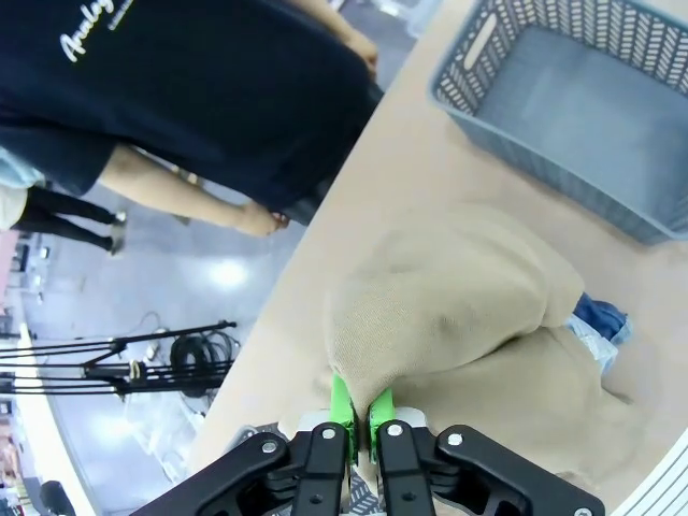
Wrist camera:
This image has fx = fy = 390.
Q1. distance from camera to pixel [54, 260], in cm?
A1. Approximately 330.4 centimeters.

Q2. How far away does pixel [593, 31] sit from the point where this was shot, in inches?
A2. Its depth is about 13.1 inches.

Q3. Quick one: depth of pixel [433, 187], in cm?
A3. Around 49.2 centimeters.

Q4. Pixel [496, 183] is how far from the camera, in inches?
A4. Around 17.7 inches.

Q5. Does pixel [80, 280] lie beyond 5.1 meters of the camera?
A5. no

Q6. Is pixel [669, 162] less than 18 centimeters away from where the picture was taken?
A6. no

